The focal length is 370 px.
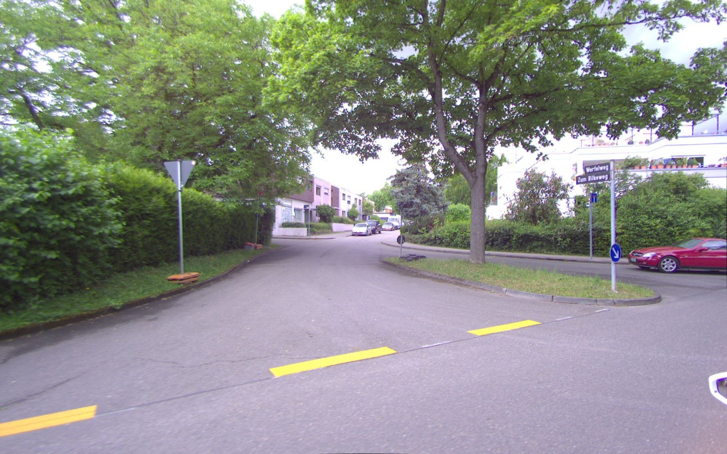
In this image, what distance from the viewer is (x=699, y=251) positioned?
43.8 ft

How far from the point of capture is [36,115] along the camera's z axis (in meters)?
15.4

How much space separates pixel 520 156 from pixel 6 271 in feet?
157

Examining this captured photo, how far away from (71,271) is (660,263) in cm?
1762

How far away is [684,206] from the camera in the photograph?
59.0ft

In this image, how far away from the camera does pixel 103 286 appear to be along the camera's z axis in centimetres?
729

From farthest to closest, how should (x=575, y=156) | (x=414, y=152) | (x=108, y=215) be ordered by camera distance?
(x=575, y=156) → (x=414, y=152) → (x=108, y=215)

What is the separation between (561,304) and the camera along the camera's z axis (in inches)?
289

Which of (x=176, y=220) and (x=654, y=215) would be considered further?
(x=654, y=215)

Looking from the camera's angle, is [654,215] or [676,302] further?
[654,215]

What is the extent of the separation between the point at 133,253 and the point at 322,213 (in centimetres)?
3646

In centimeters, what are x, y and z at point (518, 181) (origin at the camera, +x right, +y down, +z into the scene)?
(918, -280, 2254)

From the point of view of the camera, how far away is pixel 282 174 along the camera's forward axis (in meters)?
19.1

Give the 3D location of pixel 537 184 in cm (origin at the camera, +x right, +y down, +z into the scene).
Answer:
(964, -243, 2104)

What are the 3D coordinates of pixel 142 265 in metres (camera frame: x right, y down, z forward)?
(-5.70, 0.87, 9.52)

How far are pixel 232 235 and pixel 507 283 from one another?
1316cm

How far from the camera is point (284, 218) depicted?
39181 millimetres

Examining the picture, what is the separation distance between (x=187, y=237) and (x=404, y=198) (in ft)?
59.9

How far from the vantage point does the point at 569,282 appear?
28.7 ft

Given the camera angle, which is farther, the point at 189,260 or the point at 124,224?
the point at 189,260

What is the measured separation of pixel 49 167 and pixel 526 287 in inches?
375

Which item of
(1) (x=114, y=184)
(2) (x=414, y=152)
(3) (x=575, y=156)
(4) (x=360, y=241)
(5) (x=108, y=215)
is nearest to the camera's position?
(5) (x=108, y=215)

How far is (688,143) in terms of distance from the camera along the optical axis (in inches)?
1104
